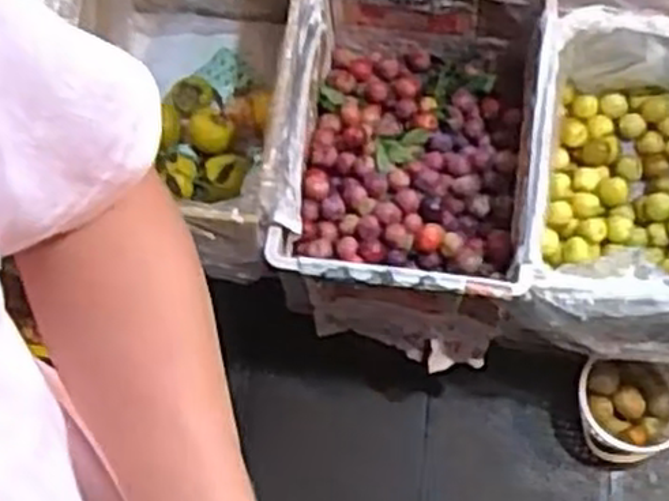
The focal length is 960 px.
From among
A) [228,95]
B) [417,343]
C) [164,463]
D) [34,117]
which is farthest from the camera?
[228,95]

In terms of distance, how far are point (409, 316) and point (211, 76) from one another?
586 mm

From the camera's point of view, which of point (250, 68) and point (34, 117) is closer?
point (34, 117)

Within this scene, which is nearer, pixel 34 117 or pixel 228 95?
pixel 34 117

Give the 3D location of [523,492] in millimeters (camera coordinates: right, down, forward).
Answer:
(311, 397, 1546)

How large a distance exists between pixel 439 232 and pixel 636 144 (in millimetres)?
392

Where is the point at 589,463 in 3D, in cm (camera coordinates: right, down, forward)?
(42.0, 35.1, 155.0)

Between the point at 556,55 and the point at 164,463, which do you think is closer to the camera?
the point at 164,463

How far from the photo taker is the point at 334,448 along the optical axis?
159.2 centimetres

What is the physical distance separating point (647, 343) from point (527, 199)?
0.289m

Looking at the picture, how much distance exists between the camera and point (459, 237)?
4.471ft

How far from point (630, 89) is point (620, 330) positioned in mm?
427

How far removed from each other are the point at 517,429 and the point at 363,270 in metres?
0.487

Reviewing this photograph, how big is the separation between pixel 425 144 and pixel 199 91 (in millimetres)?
391

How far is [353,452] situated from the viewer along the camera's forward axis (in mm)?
1587

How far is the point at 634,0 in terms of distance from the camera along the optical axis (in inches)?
54.61

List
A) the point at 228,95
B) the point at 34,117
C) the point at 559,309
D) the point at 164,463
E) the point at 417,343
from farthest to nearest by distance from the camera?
the point at 228,95 > the point at 417,343 > the point at 559,309 > the point at 164,463 > the point at 34,117

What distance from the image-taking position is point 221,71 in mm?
1662

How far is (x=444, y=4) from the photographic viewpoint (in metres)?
1.455

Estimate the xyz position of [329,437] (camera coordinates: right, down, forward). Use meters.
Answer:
(-0.009, 0.314, 1.596)

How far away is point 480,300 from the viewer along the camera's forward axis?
4.150 feet

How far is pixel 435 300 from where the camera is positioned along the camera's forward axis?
1313 mm

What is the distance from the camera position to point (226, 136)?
1526 millimetres
